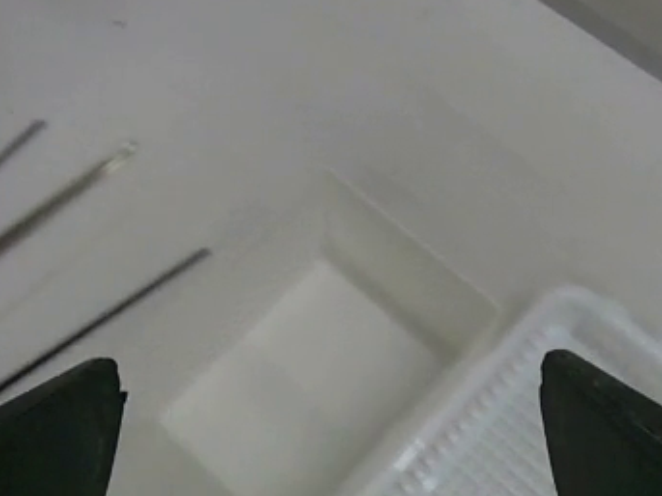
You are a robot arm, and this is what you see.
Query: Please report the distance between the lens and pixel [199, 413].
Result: Estimated at 0.436 m.
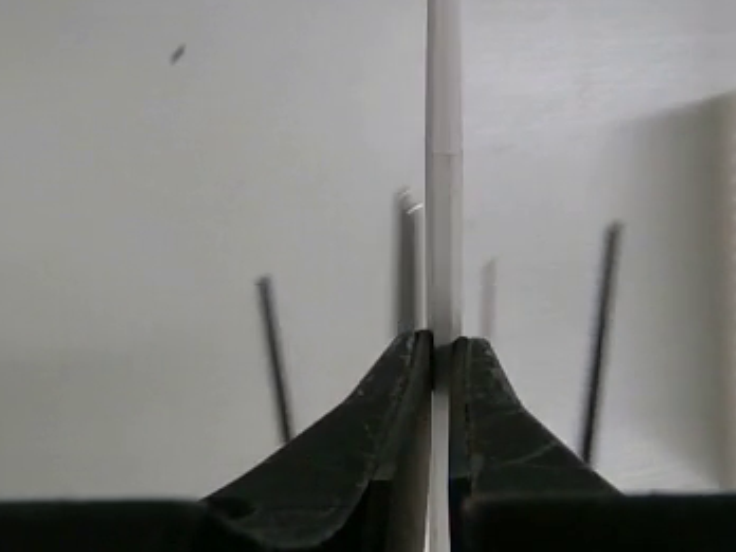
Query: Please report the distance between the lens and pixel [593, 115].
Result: Estimated at 0.358 m.
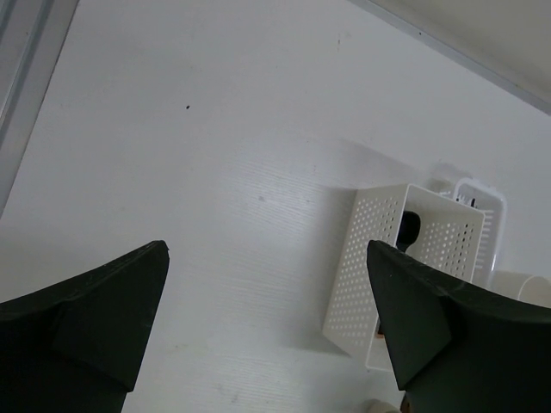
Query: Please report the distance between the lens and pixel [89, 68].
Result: Estimated at 0.349 m.
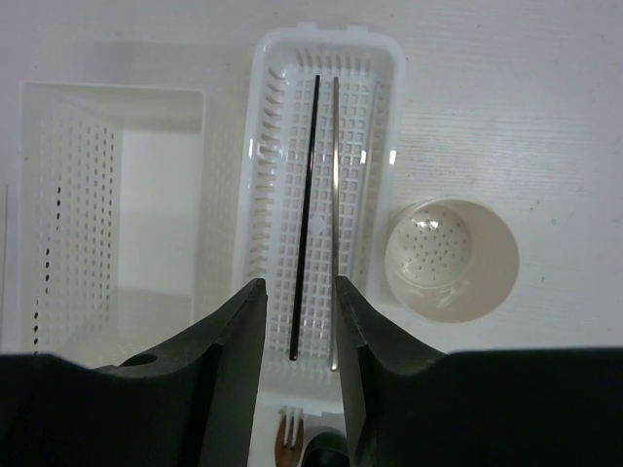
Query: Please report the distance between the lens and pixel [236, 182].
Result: Estimated at 0.272 m.
